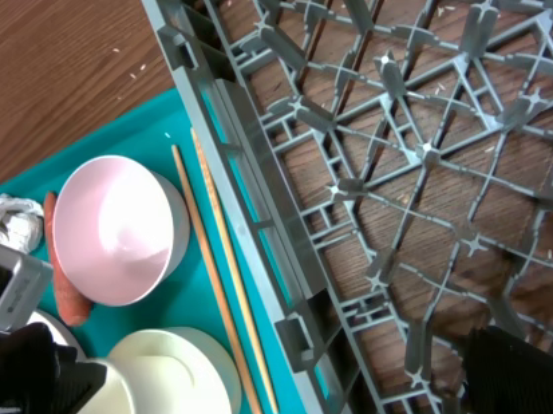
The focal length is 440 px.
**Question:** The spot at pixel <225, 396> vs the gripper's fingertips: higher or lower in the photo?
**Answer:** lower

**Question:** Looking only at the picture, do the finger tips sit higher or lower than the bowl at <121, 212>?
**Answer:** lower

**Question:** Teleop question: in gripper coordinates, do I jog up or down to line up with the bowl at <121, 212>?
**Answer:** down

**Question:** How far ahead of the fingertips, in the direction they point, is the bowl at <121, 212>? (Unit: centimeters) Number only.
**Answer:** 25.9

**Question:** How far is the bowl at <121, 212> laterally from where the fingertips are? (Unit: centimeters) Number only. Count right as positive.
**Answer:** -12.3

